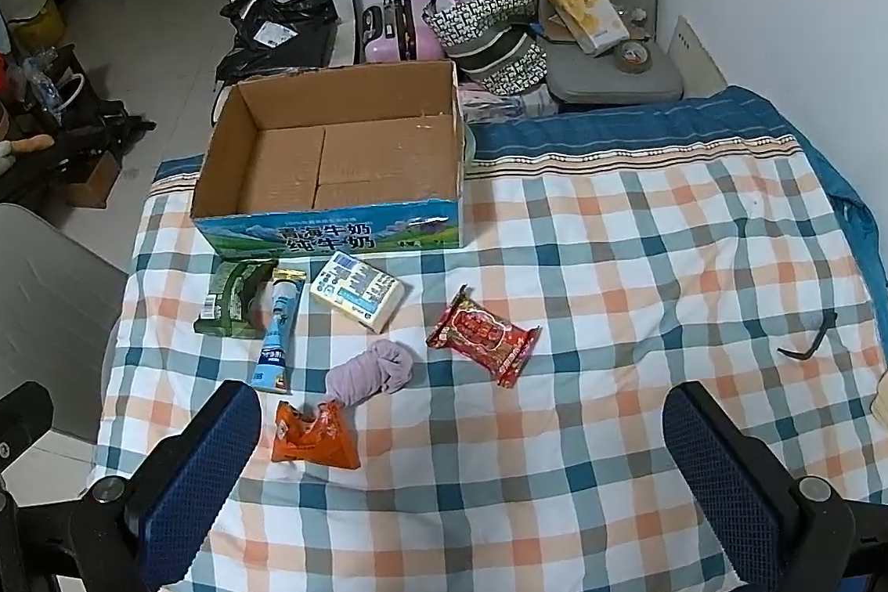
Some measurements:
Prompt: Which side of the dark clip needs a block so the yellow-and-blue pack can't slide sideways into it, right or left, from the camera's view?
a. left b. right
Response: a

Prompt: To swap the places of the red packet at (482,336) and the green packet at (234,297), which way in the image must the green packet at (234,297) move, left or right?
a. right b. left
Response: a

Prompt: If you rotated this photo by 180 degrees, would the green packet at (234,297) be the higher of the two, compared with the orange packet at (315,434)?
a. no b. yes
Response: a

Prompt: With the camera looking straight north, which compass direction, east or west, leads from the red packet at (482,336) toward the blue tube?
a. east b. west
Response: b

